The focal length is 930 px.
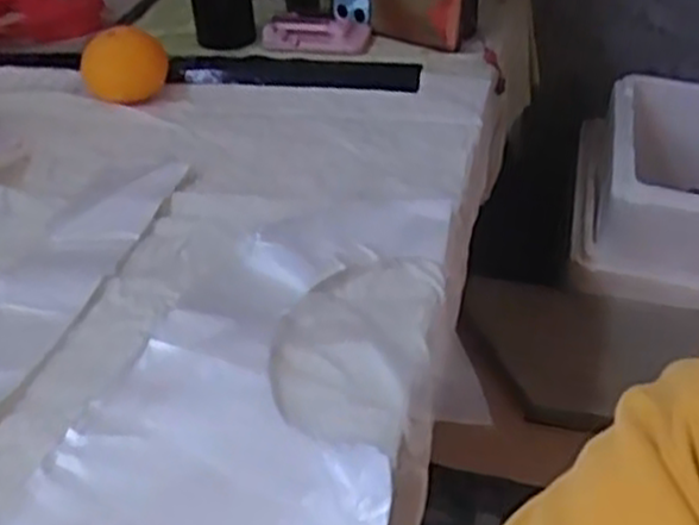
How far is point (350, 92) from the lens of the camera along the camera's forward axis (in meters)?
0.830

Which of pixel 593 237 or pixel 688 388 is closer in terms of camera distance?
pixel 688 388

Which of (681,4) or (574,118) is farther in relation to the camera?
(574,118)

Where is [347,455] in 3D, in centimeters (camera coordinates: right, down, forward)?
(0.0, 10.2, 50.6)

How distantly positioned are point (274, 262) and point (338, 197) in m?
0.083

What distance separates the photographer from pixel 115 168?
76.0 centimetres

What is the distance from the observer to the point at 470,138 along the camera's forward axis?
2.630 ft

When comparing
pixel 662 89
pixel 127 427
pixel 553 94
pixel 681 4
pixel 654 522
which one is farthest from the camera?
pixel 553 94

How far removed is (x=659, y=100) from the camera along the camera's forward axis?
1077mm

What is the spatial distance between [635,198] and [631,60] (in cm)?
28.1

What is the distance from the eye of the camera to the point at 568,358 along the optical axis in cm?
87.5

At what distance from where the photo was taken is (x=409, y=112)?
81.7 centimetres

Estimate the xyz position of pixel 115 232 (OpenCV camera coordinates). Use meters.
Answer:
(-0.170, -0.023, 0.696)

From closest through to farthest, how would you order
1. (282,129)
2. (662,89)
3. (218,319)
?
1. (218,319)
2. (282,129)
3. (662,89)

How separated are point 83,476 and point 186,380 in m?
0.080

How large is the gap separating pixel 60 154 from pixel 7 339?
0.219m

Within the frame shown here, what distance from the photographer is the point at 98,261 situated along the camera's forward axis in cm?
67.4

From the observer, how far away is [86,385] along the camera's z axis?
23.15 inches

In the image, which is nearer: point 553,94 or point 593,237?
point 593,237

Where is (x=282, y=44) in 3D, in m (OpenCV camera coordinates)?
(-0.067, -0.218, 0.924)

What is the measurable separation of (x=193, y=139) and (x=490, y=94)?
0.903 feet

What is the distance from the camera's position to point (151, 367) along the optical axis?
1.871 ft

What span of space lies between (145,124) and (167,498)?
391mm
